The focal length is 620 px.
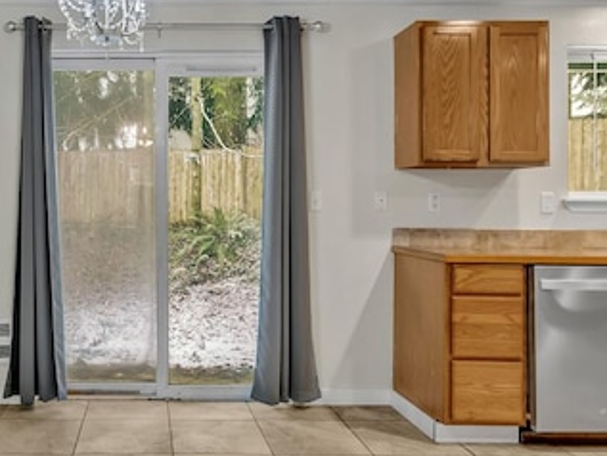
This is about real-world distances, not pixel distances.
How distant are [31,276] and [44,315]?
0.78 ft

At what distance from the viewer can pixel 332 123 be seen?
12.7 feet

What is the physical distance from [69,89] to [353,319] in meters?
2.26

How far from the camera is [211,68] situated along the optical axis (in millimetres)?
3819

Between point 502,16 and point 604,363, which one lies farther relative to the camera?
point 502,16

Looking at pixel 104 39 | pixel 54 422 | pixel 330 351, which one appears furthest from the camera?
pixel 330 351

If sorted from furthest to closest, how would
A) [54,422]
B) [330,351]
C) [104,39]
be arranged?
[330,351], [54,422], [104,39]

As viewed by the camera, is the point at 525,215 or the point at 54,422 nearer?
the point at 54,422

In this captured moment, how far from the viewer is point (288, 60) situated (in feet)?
12.2

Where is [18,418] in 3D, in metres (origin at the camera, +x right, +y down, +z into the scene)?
(-1.59, 1.06, 3.28)

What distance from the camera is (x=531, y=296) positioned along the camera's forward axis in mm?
3331

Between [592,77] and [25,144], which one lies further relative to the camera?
[592,77]

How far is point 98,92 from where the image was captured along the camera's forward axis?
3705mm

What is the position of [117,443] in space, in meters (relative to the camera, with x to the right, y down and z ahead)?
(-0.93, 1.07, 3.00)

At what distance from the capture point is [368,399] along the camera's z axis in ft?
12.8

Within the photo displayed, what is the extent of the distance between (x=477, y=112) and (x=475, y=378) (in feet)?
4.65

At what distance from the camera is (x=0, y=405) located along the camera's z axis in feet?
11.5

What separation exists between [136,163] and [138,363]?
1249mm

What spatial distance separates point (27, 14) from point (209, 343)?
7.62ft

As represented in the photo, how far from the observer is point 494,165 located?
12.2ft

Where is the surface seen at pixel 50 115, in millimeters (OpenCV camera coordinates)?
(-1498, -664, 3489)

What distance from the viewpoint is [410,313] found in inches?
145

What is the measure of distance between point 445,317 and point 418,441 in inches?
25.9
